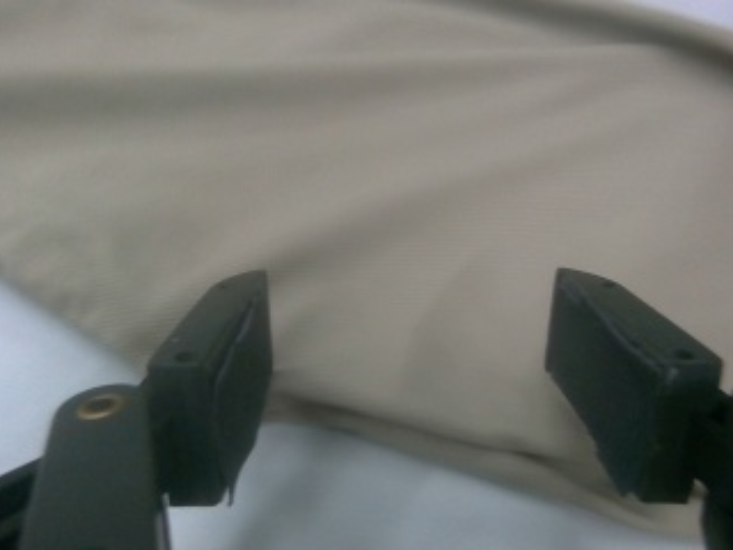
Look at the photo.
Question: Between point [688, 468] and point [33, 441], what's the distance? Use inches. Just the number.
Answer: 5.1

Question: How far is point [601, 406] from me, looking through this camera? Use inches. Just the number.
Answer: 3.2

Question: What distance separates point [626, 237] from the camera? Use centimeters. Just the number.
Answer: 14.0

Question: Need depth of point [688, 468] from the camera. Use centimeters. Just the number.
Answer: 7.0

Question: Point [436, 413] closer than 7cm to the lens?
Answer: No.

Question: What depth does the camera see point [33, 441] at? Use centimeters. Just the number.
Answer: 11.1

